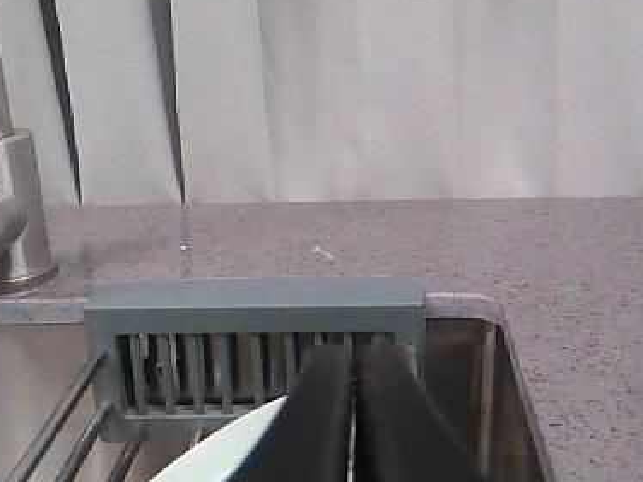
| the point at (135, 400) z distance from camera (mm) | 506 |
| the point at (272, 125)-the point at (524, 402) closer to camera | point at (524, 402) |
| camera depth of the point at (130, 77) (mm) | 633 |
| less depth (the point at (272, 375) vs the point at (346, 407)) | point at (346, 407) |
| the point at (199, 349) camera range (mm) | 499 |
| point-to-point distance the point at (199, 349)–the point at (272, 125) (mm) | 214 |
